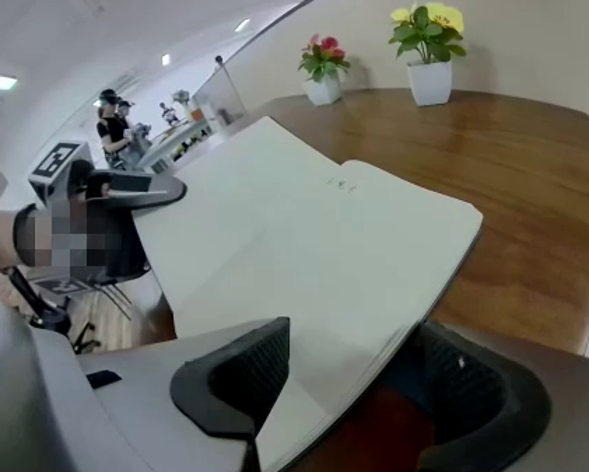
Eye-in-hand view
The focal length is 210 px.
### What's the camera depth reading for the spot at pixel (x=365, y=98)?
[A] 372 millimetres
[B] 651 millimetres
A

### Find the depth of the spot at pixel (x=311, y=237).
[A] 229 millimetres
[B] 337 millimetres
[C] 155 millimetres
C

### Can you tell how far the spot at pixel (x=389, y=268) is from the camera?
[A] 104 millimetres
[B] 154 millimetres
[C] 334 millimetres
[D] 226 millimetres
A

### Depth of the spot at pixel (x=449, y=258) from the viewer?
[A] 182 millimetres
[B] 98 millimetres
B

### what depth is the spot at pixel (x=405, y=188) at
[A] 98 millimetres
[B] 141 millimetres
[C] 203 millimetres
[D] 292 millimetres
B

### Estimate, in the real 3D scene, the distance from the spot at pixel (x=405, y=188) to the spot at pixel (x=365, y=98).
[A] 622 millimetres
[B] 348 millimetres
B

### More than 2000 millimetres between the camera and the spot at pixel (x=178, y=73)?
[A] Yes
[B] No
A

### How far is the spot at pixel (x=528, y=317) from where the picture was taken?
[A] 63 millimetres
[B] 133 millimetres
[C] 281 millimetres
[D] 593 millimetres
A

